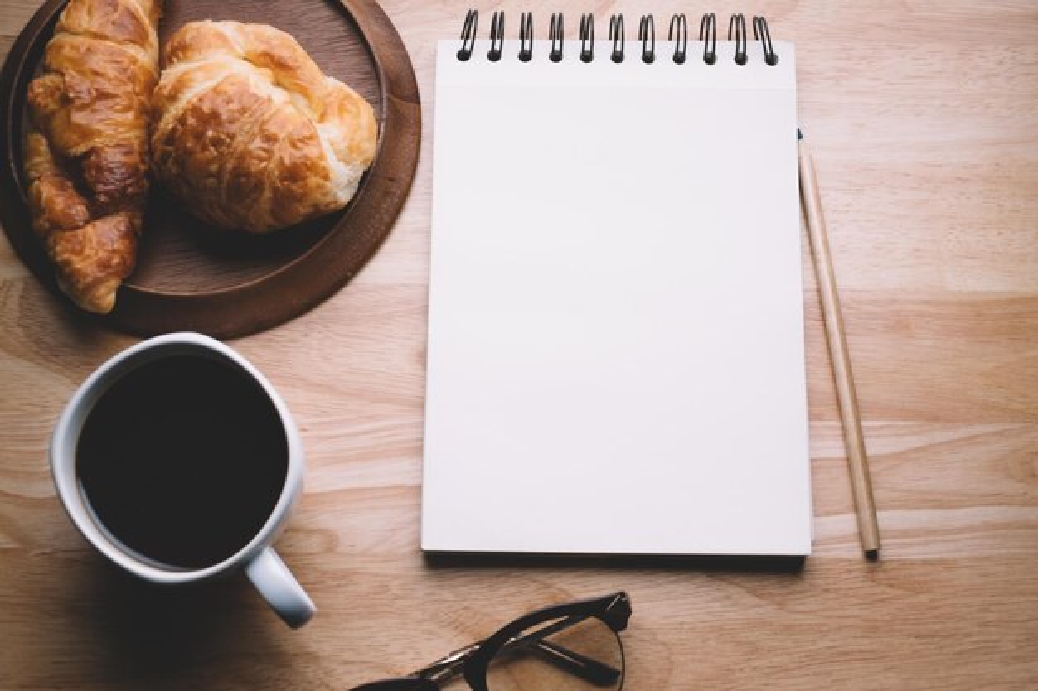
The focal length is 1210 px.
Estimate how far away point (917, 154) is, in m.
0.506
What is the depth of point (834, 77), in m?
0.508
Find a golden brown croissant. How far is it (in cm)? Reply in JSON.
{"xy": [256, 128], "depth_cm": 46.3}
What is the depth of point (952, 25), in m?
0.512
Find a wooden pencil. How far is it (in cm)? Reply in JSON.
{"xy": [839, 352], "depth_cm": 48.9}
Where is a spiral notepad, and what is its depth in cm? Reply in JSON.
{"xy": [616, 290], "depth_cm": 49.1}
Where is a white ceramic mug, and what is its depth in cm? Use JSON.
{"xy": [249, 552], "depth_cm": 41.7}
